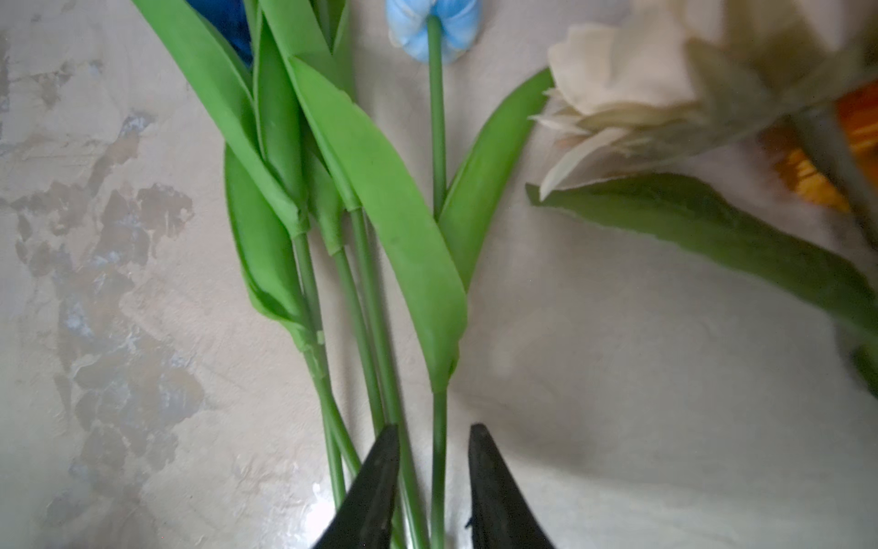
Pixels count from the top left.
Along the gripper's pointing direction, the blue tulip @ (464, 18) lies ahead of the fingertips by 70 mm.
The blue tulip @ (464, 18) is positioned to the gripper's right.
